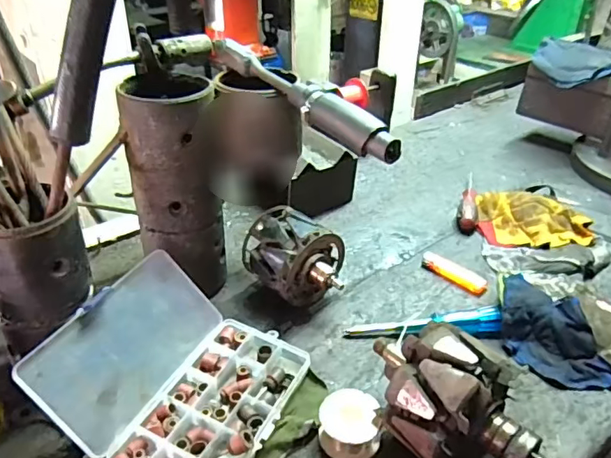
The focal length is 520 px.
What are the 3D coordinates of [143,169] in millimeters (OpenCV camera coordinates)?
(-154, -57, 496)

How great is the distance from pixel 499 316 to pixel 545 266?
0.429ft

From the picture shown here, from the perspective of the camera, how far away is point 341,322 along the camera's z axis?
0.57m

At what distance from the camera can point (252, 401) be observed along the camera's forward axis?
1.498 feet

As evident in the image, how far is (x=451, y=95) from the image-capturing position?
1104mm

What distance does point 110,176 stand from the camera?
696 mm

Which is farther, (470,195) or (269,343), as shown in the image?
(470,195)

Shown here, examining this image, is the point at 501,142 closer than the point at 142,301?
No

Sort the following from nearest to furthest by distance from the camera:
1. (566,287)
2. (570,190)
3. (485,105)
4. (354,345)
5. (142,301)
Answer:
1. (142,301)
2. (354,345)
3. (566,287)
4. (570,190)
5. (485,105)

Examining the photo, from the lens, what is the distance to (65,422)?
15.98 inches

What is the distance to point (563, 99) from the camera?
0.87 m

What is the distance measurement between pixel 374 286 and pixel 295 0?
88.4 centimetres

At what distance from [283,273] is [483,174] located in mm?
469

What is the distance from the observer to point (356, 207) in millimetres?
766

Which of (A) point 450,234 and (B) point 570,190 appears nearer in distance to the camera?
(A) point 450,234

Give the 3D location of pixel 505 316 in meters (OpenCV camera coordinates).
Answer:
(0.209, 0.091, 0.544)

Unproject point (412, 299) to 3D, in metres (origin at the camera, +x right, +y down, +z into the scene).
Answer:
(0.123, 0.082, 0.601)

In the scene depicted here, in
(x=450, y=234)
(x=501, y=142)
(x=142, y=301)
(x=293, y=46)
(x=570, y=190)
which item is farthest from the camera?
(x=293, y=46)

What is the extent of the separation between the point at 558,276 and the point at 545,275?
0.047 ft

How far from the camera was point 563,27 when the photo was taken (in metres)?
1.51

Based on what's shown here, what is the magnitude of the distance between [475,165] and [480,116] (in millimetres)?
248

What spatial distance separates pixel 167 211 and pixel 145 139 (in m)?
0.08

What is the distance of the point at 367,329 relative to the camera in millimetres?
560
